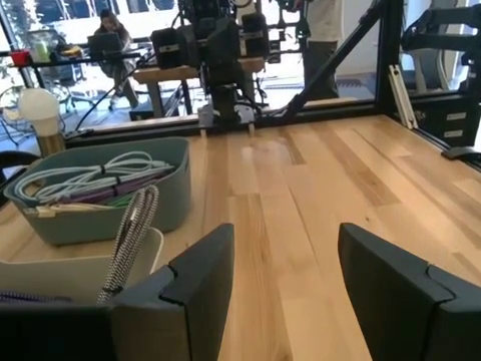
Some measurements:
Teleop check — nudging the hand 0.3 meters forward, would it still be short of the grey bin at (x=74, y=227)?
A. Yes
B. No
B.

Determine the left-right offset of the grey bin at (x=74, y=227) from the fingertips.
A. left: 0.226 meters
B. right: 0.226 meters
A.

